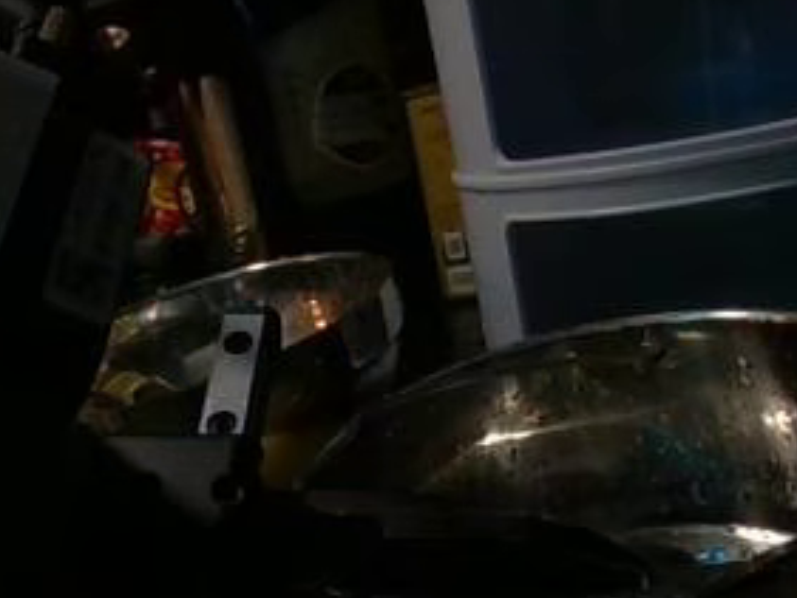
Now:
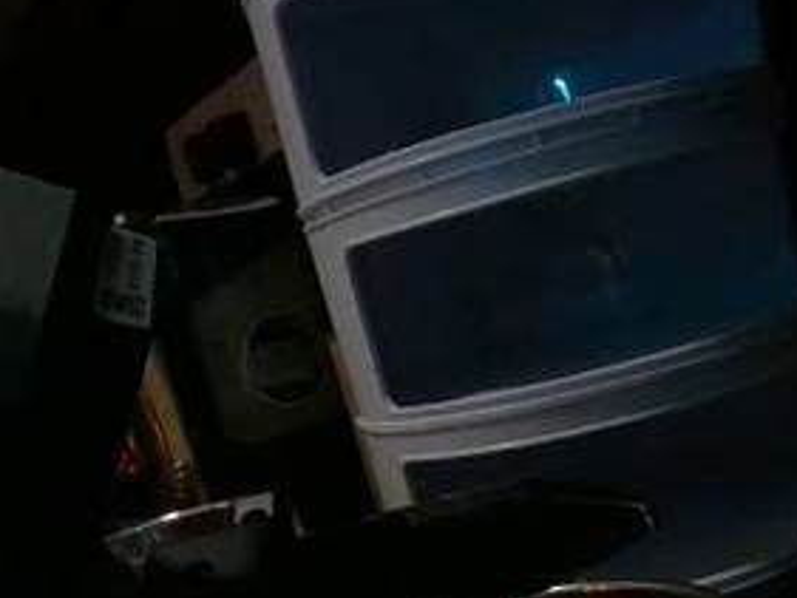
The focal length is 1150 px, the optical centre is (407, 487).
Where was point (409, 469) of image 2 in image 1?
[512, 229]
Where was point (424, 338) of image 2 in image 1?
[537, 86]
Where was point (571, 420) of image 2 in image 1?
[698, 185]
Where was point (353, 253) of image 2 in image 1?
out of view
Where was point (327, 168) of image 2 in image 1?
out of view
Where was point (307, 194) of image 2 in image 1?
out of view
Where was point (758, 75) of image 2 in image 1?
out of view
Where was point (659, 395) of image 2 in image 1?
out of view
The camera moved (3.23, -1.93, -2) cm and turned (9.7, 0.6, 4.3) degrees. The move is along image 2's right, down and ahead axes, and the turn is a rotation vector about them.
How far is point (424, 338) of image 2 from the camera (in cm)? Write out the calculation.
Same point in image 1: (537, 86)
Lens distortion: small
Without the rotation = (537, 86) rotated by (-9.7, -0.6, -4.3) degrees = (497, 287)
Disparity in x = 497 - 424 = 73 px
Pixels from centre = 497 - 407 = 90 px
Depth = (focal length * move right - pixels from centre * move ahead) / disparity = (1150 * 3.23 - 90 * (-2)) / 73 = (3714.5 - (-180)) / 73 = 3894.5 / 73 = 53.3 cm
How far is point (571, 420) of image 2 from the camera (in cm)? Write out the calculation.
Same point in image 1: (698, 185)
Lens distortion: small
Without the rotation = (698, 185) rotated by (-9.7, -0.6, -4.3) degrees = (661, 367)
Disparity in x = 661 - 571 = 90 px
Pixels from centre = 661 - 407 = 254 px
Depth = (focal length * move right - pixels from centre * move ahead) / disparity = (1150 * 3.23 - 254 * (-2)) / 90 = (3714.5 - (-508)) / 90 = 4222.5 / 90 = 46.9 cm
